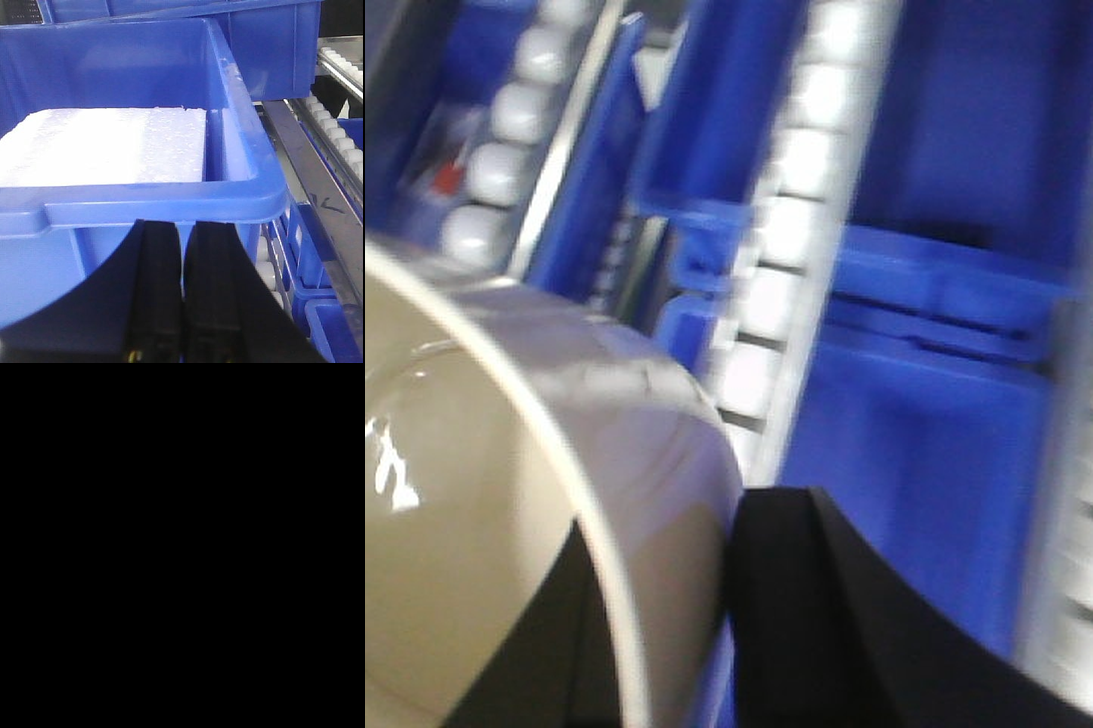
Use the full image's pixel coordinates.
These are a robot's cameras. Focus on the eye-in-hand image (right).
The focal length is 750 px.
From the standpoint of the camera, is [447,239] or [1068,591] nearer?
[1068,591]

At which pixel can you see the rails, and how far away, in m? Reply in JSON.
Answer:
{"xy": [786, 290], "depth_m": 0.341}

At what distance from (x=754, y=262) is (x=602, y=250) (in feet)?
1.924

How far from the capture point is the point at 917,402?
30.80 inches

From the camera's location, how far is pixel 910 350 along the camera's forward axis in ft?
2.339

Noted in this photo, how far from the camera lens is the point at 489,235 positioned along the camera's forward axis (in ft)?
1.155

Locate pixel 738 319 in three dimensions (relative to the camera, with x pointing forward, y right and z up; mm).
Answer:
(342, 5, 21)

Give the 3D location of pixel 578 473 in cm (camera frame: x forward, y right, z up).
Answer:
(7.6, -1.5, -1.1)

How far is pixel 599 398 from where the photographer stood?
91 millimetres

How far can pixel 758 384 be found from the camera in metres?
0.328

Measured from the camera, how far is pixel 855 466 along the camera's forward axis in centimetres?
79.9

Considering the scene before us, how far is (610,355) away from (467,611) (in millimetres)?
89

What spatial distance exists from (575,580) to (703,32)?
699 millimetres

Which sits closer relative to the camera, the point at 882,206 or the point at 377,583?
the point at 377,583

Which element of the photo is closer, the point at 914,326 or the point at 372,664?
the point at 372,664

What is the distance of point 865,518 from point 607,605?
0.725 metres

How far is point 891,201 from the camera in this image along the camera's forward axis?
738 mm

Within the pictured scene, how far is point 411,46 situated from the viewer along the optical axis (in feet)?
1.233
